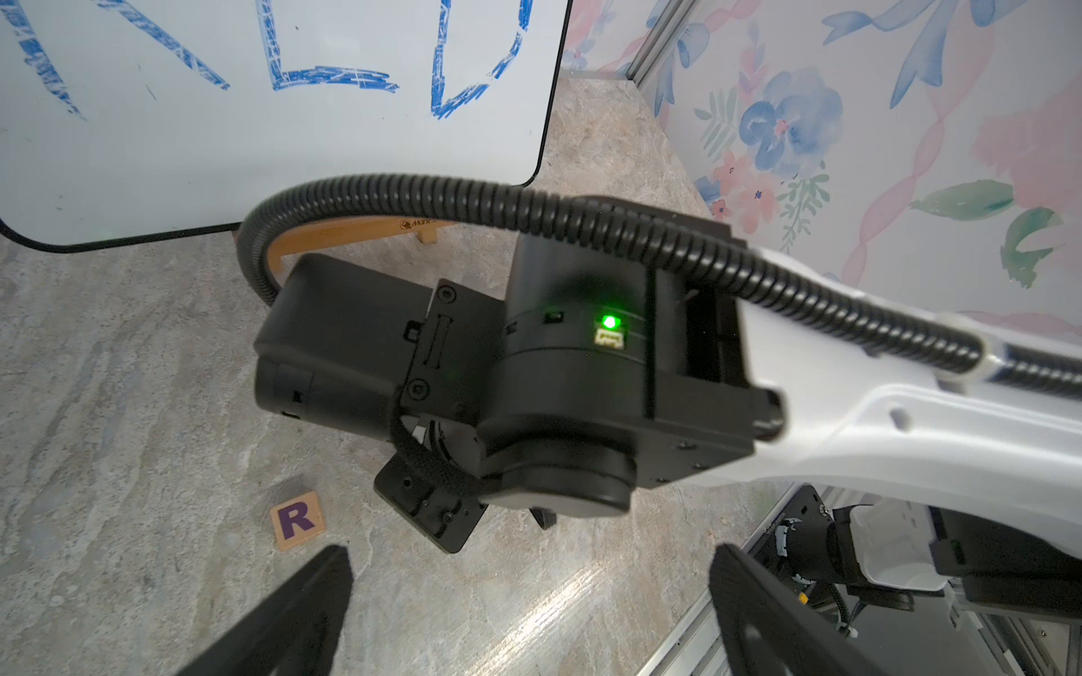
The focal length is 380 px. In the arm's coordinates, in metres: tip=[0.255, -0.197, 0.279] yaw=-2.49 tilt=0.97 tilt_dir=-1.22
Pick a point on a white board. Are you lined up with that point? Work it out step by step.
White board: at (171, 109)
Going straight down, the gripper lands at: (404, 541)
Error right in the image ~ -0.189 m
Error up in the image ~ 0.234 m
Image right, in the arm's axes = (cos(yaw), sin(yaw)) = (cos(-2.49), sin(-2.49)) = (-0.795, -0.606)
Image up, in the arm's axes = (-sin(yaw), cos(yaw)) = (0.606, -0.795)
Move = error right * image right + error up * image up = -0.189 * (-0.795, -0.606) + 0.234 * (0.606, -0.795) = (0.292, -0.071) m
Target = tip + move = (0.255, -0.197) + (0.292, -0.071) = (0.547, -0.268) m
Distance to move = sqrt(0.292**2 + (-0.071)**2) = 0.301 m
Lined up (within 0.02 m)? 0.301 >= 0.02, so no
